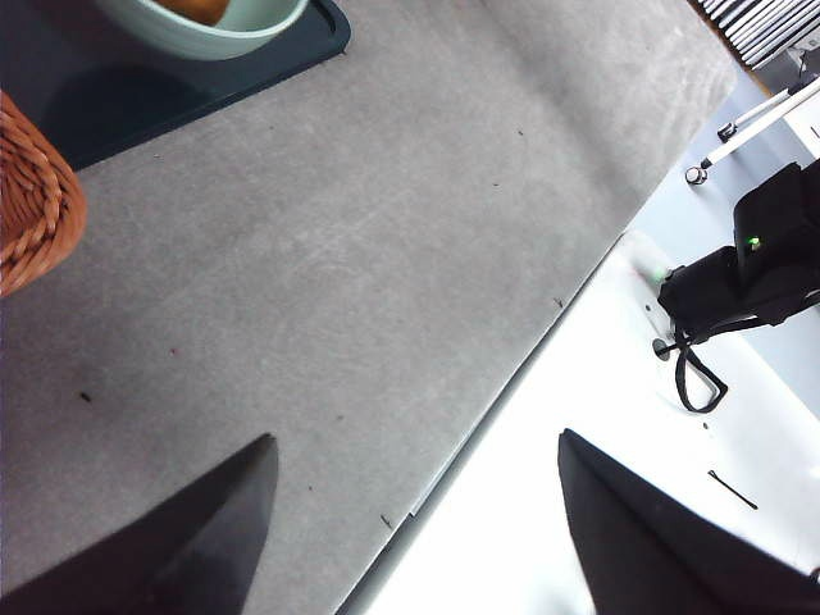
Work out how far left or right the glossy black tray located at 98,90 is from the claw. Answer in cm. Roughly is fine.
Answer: 18 cm to the left
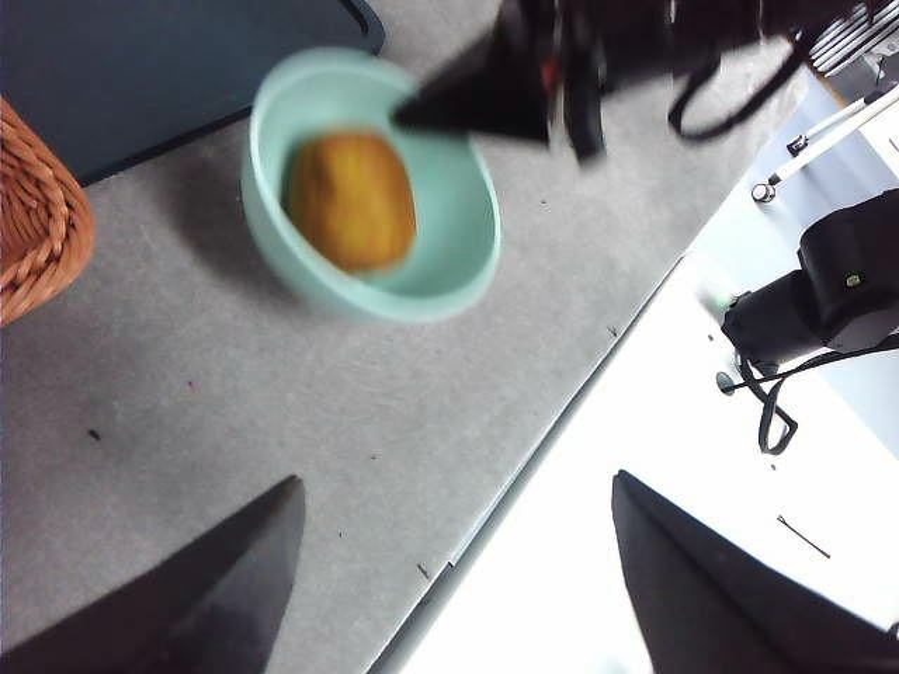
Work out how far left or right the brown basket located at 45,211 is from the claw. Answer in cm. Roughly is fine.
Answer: 15 cm to the left
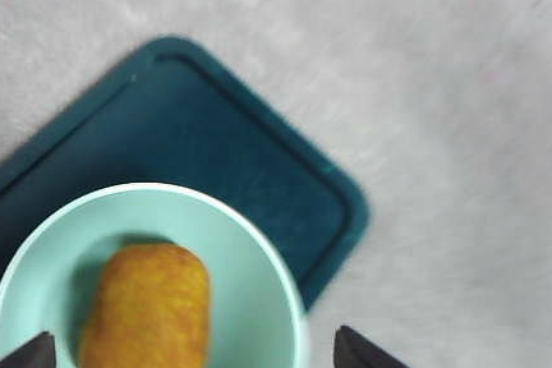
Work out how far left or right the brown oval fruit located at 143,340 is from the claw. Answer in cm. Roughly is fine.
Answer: 2 cm to the left
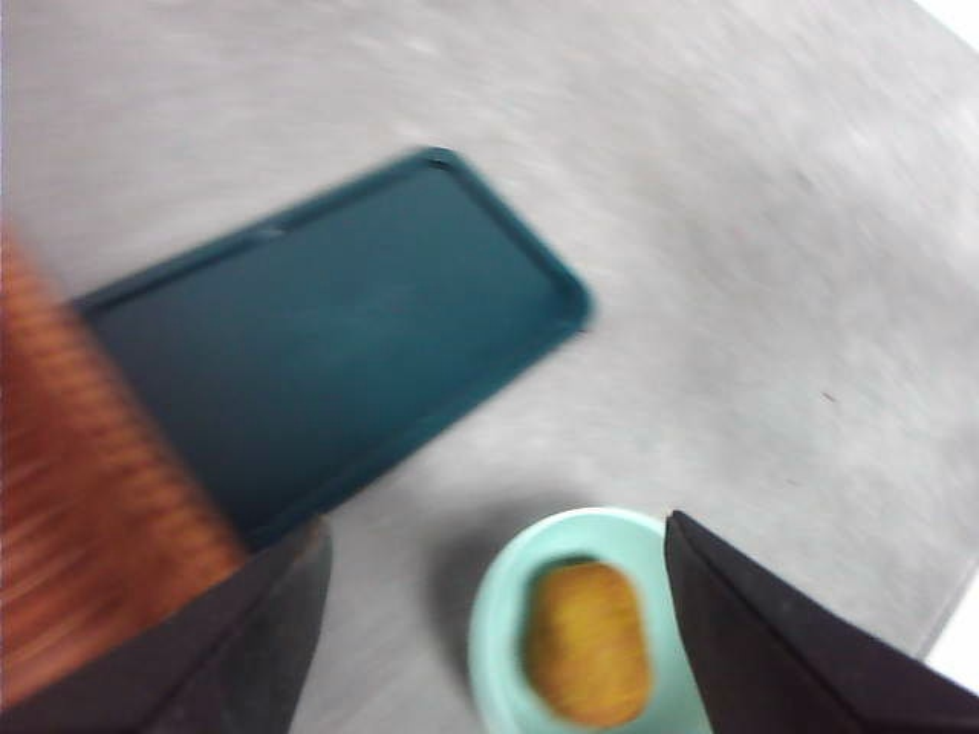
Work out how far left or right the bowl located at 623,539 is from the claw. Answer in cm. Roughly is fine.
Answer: 6 cm to the right
